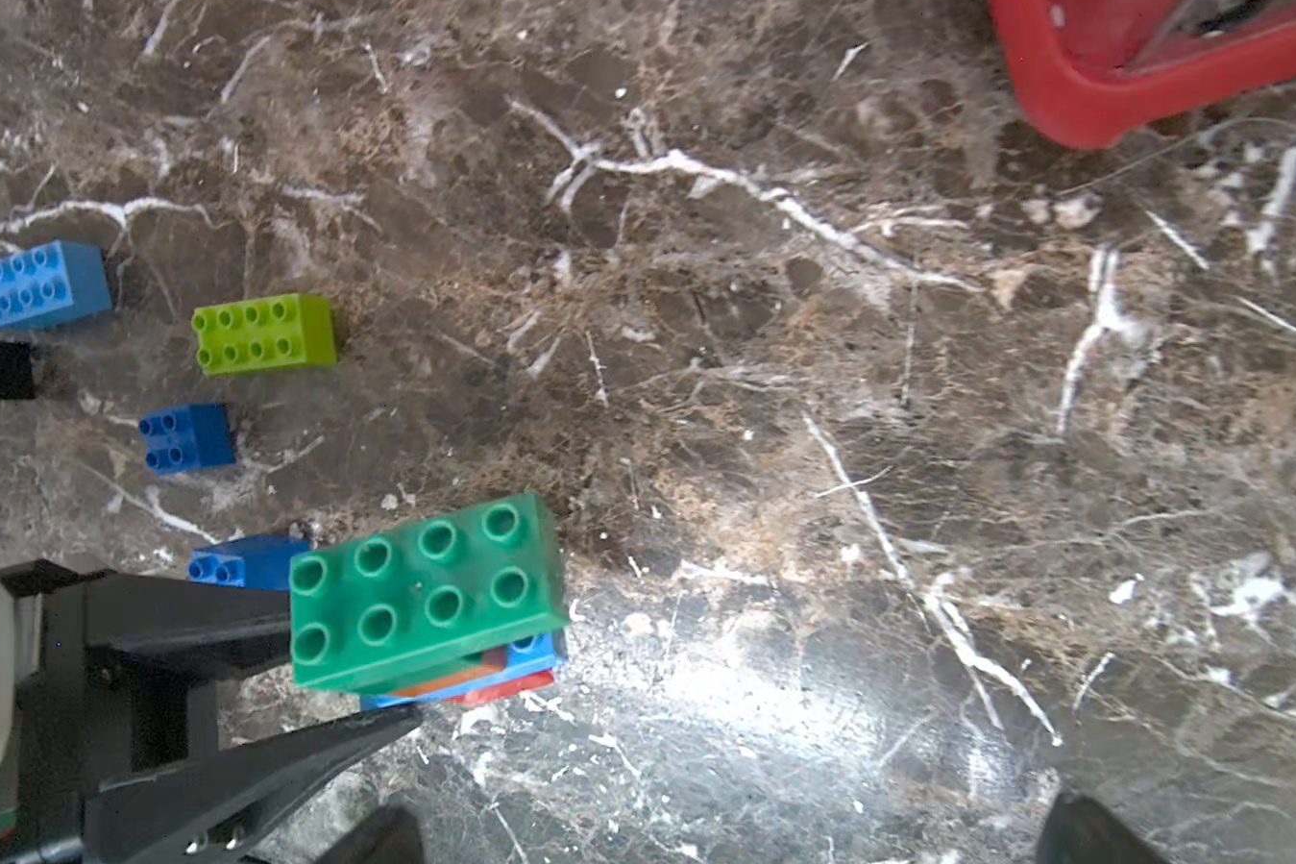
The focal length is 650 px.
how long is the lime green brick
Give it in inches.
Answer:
2.7
